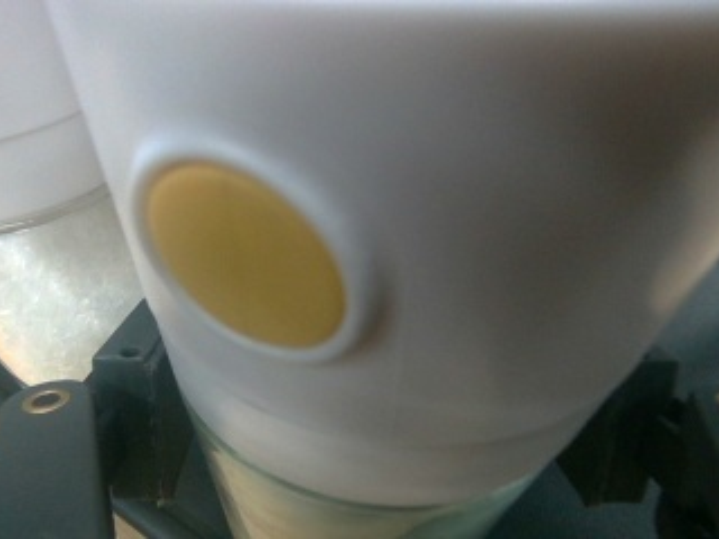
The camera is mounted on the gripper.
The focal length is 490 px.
Query: Along the camera's optical axis, how much farther is point (717, 290) than point (425, 259)?
[A] 7.6 cm
[B] 15.0 cm
Result: B
Query: Along the camera's optical axis, how much farther is point (66, 169) than point (75, 434)?
[A] 4.2 cm
[B] 2.7 cm
Result: B
Query: What's the z-distance of point (43, 430) from the camera?
[A] 1.8 cm
[B] 2.7 cm
[C] 5.7 cm
[D] 3.9 cm
Result: C
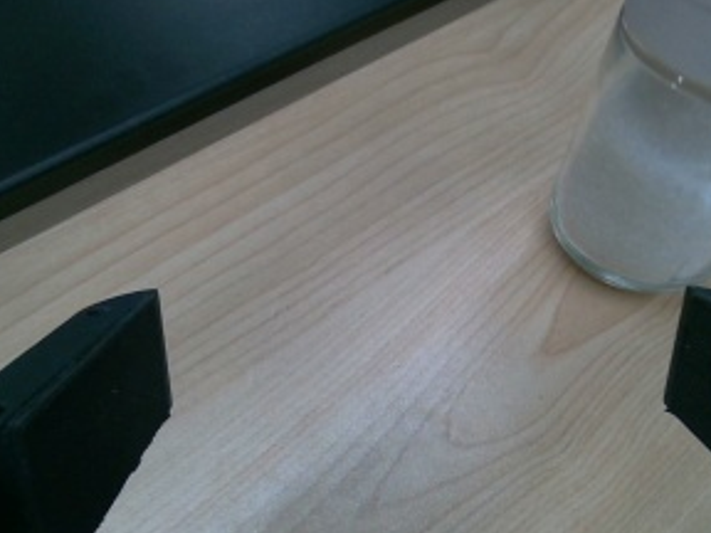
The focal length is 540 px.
Query: Along the camera's optical axis, how much farther is point (245, 53) than point (228, 504)?
[A] 15.1 cm
[B] 29.9 cm
[C] 21.3 cm
[D] 10.8 cm
Result: D
Query: What's the z-distance of point (514, 403) from the camera?
[A] 66.8 cm
[B] 36.2 cm
[C] 19.6 cm
[D] 10.6 cm
Result: C
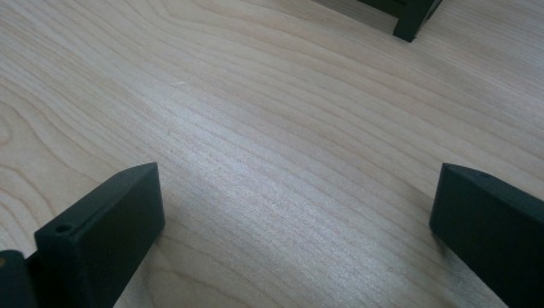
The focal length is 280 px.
Query: What's the z-distance of point (322, 150) from the camera?
[A] 3.2 cm
[B] 27.9 cm
[C] 13.6 cm
[D] 6.6 cm
Result: C
